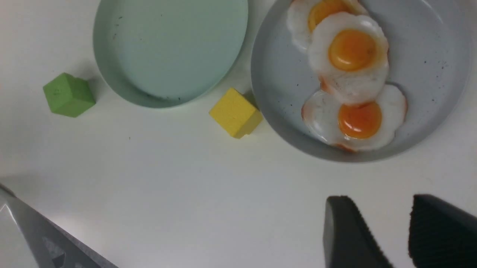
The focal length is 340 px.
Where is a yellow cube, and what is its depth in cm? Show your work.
Location: (235, 112)
Opposite edges: (219, 100), (253, 130)
Span in the image = √((253 − 219)² + (130 − 100)²) = 45 px
Physical span ≈ 4.6 cm
Distance = focal length × physical span ÷ span in the image = 340 × 4.6 ÷ 45 = 34.8 cm
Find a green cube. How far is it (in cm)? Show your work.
Location: (68, 94)
Opposite edges: (50, 107), (88, 82)
Span in the image = √((88 − 50)² + (107 − 82)²) = 45 px
Physical span ≈ 5.0 cm
Distance = focal length × physical span ÷ span in the image = 340 × 5.0 ÷ 45 = 37.8 cm
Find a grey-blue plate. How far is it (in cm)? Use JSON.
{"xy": [428, 56], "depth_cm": 30.1}
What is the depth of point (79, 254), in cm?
50.7
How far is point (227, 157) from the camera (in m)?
0.351
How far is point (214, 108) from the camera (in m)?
0.325
